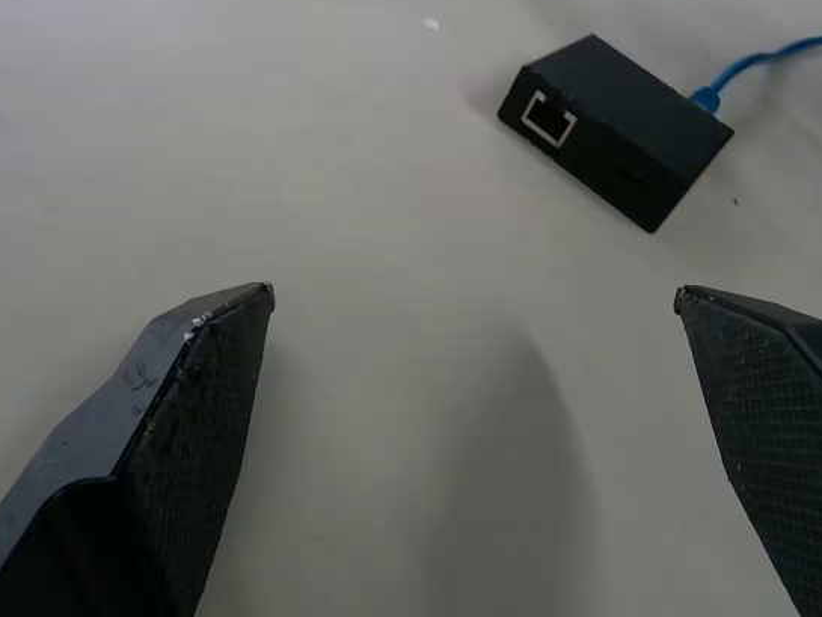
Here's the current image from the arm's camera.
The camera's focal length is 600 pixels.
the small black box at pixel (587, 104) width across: 5.3 centimetres.
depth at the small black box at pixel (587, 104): 16.1 centimetres.
